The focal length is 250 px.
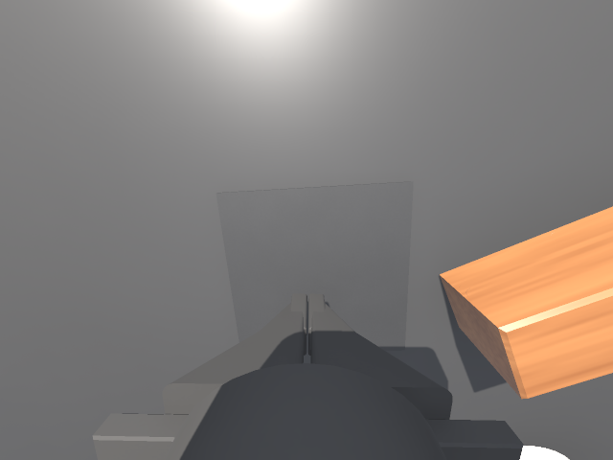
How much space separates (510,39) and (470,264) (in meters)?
0.095

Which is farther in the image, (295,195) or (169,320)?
(169,320)

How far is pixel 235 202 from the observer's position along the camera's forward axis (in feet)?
0.387

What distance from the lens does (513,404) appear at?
0.147 m

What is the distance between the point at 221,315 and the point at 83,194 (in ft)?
0.300

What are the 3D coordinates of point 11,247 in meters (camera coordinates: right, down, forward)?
(-0.156, 0.009, 0.131)

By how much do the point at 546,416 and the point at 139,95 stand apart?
278mm

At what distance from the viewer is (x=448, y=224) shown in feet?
0.392

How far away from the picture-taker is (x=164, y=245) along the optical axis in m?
0.127

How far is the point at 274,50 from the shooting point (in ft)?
0.337

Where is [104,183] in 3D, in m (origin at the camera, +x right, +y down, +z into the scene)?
(-0.097, -0.022, 0.120)

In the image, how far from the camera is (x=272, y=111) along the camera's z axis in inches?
4.29

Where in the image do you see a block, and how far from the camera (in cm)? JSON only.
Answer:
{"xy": [542, 306], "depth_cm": 8.5}

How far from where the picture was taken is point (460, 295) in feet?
0.354

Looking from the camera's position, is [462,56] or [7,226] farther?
[7,226]

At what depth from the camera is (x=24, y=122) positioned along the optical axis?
0.114 m

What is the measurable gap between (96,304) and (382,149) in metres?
0.172
